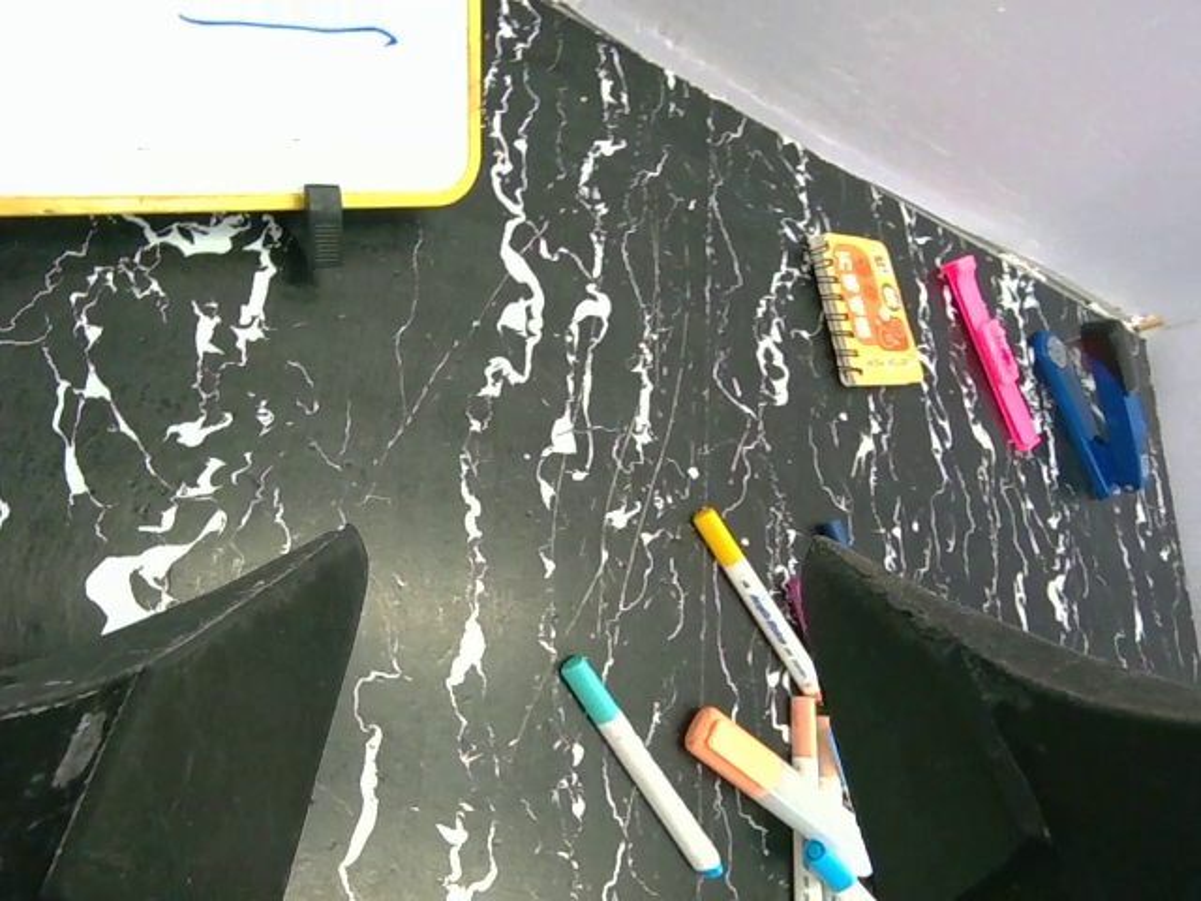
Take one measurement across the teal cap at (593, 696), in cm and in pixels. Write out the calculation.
Real span: about 3.2 cm
Opposite edges: (569, 660), (609, 721)
Apparent span = sqrt((609 - 569)^2 + (721 - 660)^2) = 73 px
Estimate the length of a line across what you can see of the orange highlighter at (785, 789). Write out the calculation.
Real span: about 2.2 cm
Opposite edges: (769, 812), (797, 774)
Apparent span = sqrt((797 - 769)^2 + (812 - 774)^2) = 47 px
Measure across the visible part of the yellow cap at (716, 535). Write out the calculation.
Real span: about 3.2 cm
Opposite edges: (701, 510), (733, 563)
Apparent span = sqrt((733 - 701)^2 + (563 - 510)^2) = 62 px
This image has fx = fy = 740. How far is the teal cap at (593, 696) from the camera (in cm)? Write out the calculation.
Distance from the camera = focal length * real span / apparent span = 740 * 3.2 / 73 = 32.4 cm
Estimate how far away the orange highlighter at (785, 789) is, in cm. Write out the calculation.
Distance from the camera = focal length * real span / apparent span = 740 * 2.2 / 47 = 34.6 cm
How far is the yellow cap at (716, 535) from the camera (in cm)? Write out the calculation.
Distance from the camera = focal length * real span / apparent span = 740 * 3.2 / 62 = 38.2 cm
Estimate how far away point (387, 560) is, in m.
0.297
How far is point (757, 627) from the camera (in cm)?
39.2
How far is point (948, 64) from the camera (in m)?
0.466
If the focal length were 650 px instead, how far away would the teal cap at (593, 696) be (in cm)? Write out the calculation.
Distance from the camera = focal length * real span / apparent span = 650 * 3.2 / 73 = 28.5 cm
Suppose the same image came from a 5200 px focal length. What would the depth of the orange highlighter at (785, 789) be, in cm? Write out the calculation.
Distance from the camera = focal length * real span / apparent span = 5200 * 2.2 / 47 = 243.4 cm
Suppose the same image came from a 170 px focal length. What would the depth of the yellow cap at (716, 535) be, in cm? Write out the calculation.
Distance from the camera = focal length * real span / apparent span = 170 * 3.2 / 62 = 8.8 cm
